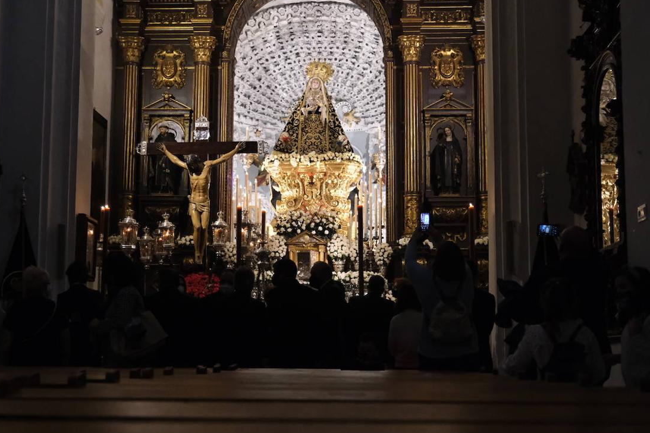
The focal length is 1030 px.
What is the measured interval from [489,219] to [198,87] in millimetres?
8581

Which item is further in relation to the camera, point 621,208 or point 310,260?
point 310,260

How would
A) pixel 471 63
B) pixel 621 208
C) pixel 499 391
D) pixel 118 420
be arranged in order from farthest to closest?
pixel 471 63 → pixel 621 208 → pixel 499 391 → pixel 118 420

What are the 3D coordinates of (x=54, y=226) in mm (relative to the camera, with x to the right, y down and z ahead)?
(-2795, 101, 10630)

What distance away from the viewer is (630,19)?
618 centimetres

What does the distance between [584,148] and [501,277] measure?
5.52 feet

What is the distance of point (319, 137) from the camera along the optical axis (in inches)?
740

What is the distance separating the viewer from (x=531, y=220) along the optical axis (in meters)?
9.71

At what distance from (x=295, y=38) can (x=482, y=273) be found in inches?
278

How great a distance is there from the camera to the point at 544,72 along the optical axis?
9979mm

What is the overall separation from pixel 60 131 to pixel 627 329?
24.5 feet

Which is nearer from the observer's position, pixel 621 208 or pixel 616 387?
pixel 616 387

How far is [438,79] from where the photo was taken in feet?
59.5

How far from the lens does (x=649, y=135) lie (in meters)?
5.71

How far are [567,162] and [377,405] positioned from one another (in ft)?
25.7

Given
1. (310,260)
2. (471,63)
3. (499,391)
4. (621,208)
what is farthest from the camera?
(471,63)

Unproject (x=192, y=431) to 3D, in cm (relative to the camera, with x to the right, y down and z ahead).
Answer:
(-17, 28, 134)

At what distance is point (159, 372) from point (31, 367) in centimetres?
69

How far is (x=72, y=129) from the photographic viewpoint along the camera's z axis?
35.9ft

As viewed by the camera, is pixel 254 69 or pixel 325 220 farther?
pixel 254 69

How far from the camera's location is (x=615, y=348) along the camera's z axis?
774cm

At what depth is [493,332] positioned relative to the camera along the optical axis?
10.7m

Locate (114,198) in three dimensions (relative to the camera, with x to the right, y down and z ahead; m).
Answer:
(-3.63, -0.31, 17.75)
